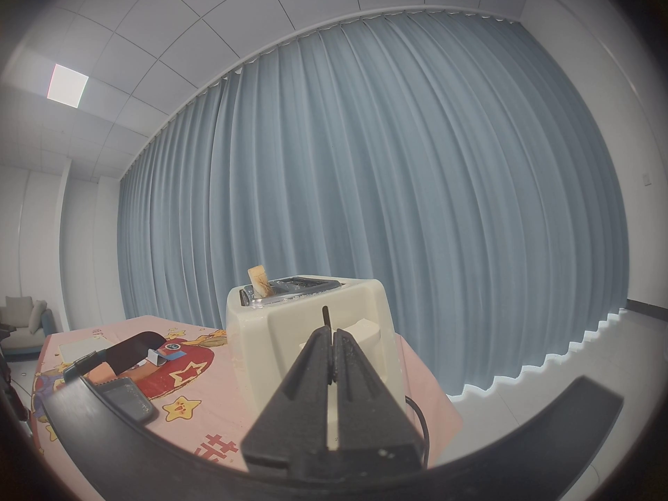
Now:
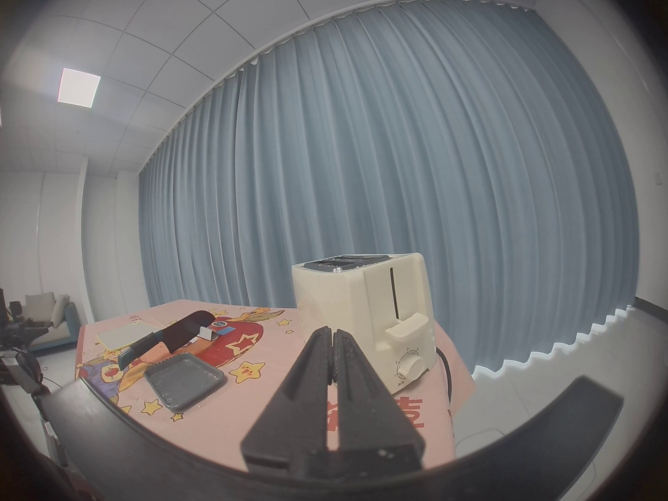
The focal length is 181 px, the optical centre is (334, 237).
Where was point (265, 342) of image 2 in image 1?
[209, 374]
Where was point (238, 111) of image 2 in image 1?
[218, 119]
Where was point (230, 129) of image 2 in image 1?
[209, 138]
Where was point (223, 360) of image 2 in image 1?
[162, 391]
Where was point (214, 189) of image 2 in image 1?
[189, 200]
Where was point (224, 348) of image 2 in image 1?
[167, 376]
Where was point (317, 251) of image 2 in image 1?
[291, 266]
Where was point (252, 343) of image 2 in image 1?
[196, 373]
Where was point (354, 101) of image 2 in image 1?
[333, 110]
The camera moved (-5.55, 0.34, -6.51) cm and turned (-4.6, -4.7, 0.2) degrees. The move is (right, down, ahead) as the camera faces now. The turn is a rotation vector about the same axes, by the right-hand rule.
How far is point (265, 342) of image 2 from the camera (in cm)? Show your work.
In image 1: (209, 374)
Lens distortion: too large to triangulate
Depth by eye ≈ 34.1 cm
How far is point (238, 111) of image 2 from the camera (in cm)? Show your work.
In image 1: (218, 119)
Lens distortion: too large to triangulate
Depth by eye ≈ 122.1 cm
